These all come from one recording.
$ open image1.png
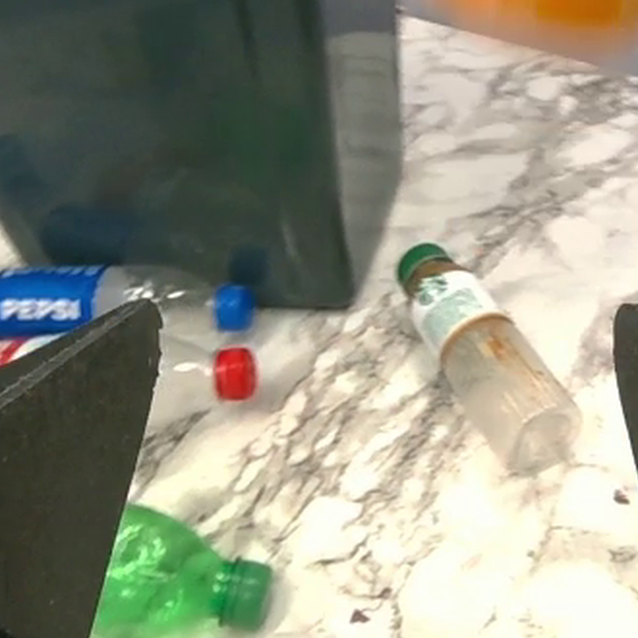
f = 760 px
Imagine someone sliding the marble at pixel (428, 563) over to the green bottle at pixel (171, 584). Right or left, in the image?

left

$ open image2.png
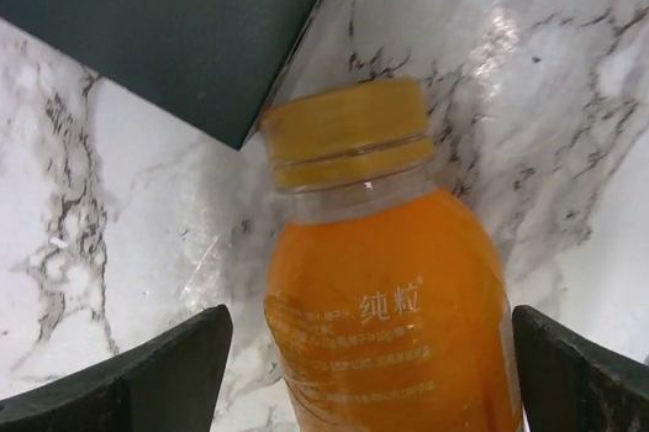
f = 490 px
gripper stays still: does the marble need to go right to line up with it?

no

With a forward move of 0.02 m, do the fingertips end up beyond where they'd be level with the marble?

no

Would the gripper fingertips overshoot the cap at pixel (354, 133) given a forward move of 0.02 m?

yes

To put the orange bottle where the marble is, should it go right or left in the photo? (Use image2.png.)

right

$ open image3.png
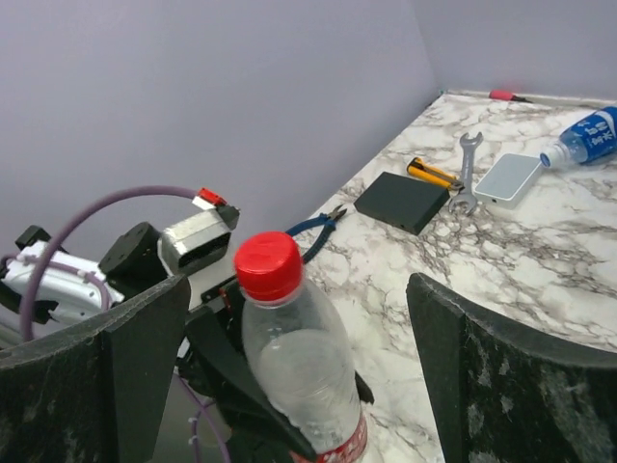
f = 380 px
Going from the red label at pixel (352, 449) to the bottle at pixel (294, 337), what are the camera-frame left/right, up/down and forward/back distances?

0.03 m to the left, 0.09 m up, 0.05 m back

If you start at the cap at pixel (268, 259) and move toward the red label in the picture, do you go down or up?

down

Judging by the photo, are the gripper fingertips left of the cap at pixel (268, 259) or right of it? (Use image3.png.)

right

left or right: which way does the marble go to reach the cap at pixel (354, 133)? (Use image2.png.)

left

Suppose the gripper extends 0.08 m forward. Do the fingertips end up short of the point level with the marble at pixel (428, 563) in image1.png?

no

